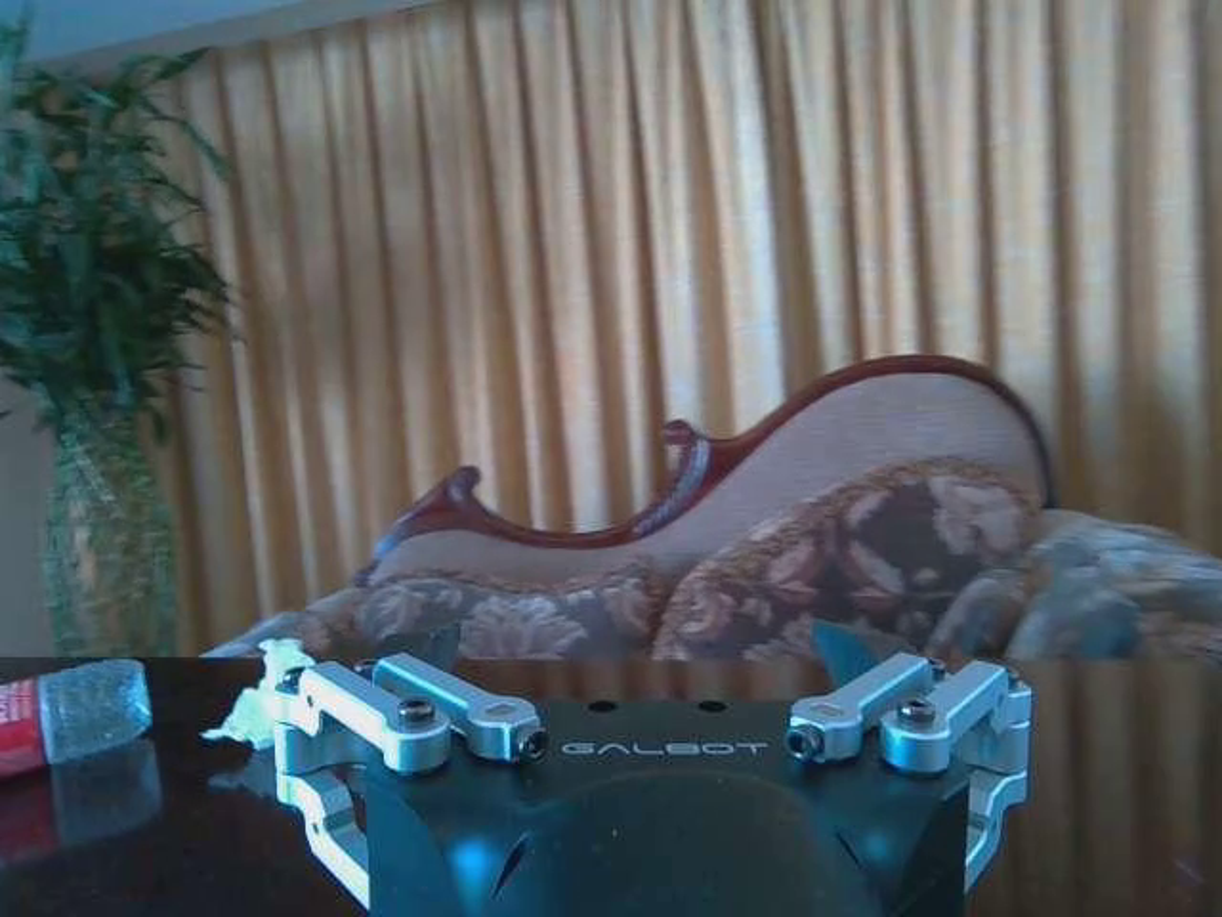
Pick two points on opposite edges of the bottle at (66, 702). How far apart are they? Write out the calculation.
True size ≈ 6.1 cm
Opposite edges: (59, 671), (80, 756)
Size in the image = √((80 - 59)² + (756 - 671)²) = 88 px
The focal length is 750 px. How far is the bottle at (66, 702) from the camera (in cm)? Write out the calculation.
Depth = focal length · true size / size in the image = 750 · 6.1 / 88 = 52.0 cm
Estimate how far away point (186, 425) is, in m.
2.703
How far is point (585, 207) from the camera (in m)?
2.330
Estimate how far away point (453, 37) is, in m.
2.372
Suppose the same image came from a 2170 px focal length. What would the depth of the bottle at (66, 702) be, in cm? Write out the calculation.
Depth = focal length · true size / size in the image = 2170 · 6.1 / 88 = 150.4 cm
